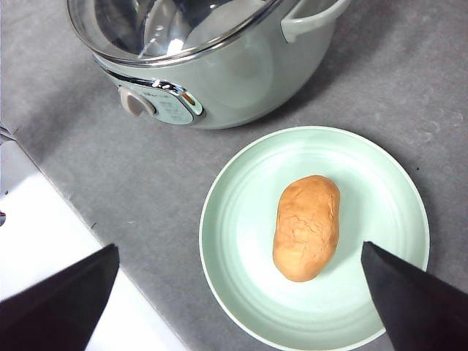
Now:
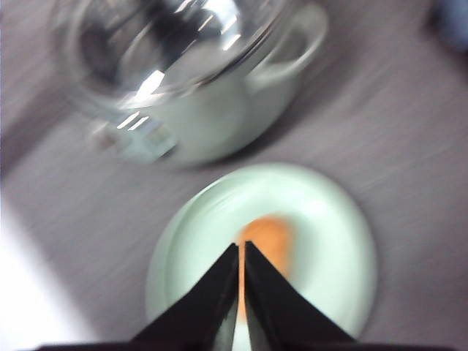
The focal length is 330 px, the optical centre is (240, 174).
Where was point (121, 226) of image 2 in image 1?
[156, 193]
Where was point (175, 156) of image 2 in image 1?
[206, 120]
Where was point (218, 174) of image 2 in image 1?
[252, 137]
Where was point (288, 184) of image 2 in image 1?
[328, 145]
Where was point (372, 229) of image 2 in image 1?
[424, 190]
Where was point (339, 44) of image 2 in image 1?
out of view
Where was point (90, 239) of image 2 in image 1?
[128, 207]
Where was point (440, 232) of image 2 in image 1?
out of view
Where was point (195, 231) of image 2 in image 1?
[231, 197]
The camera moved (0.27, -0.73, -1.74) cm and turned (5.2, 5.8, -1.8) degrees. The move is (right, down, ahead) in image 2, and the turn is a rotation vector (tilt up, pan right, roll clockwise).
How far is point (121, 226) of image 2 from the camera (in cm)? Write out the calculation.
Same point in image 1: (156, 193)
Lens distortion: small
With the camera's turn undone = (156, 193) rotated by (-5.2, -5.8, 1.8) degrees = (117, 221)
Parallax in y = 221 - 226 = -5 px, too small to triangulate
Depth by eye: about 38.5 cm
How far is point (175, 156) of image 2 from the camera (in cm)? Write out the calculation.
Same point in image 1: (206, 120)
Lens distortion: small
With the camera's turn undone = (206, 120) rotated by (-5.2, -5.8, 1.8) degrees = (174, 148)
Parallax in y = 148 - 156 = -8 px, too small to triangulate
Depth by eye: about 34.4 cm
